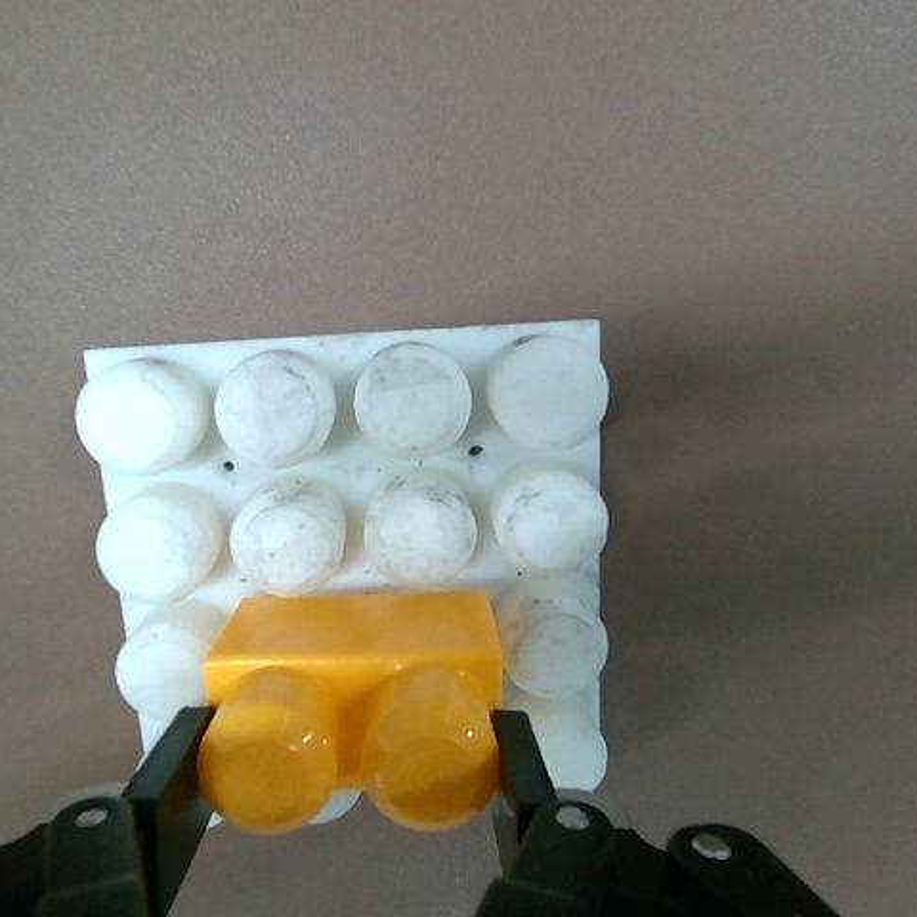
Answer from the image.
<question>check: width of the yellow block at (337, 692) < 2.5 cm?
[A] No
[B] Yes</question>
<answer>A</answer>
